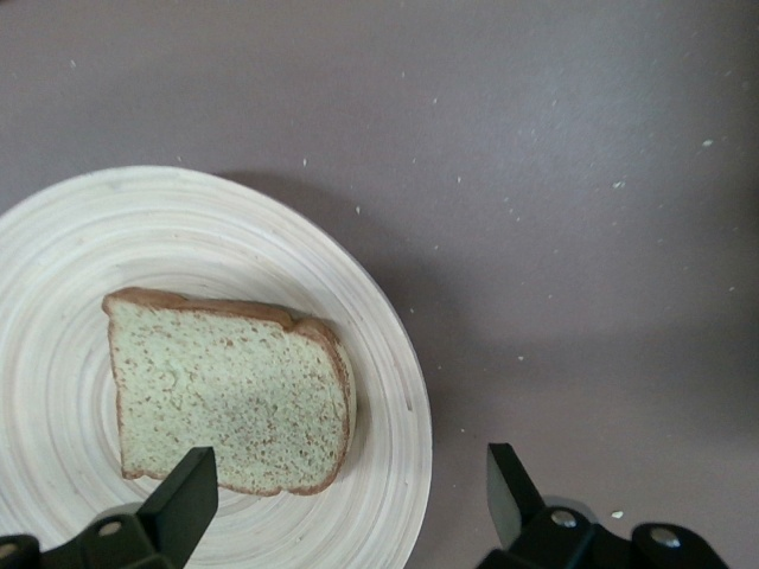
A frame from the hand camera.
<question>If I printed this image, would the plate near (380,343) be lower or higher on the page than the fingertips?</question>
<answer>Higher.</answer>
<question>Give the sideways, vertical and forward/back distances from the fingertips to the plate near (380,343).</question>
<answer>Right: 1.0cm, up: 2.2cm and forward: 7.5cm.</answer>
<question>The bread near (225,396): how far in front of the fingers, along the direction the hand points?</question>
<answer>9.1cm.</answer>
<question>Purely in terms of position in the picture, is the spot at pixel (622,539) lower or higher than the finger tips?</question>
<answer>Lower.</answer>
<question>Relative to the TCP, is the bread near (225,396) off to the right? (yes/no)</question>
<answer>No.</answer>
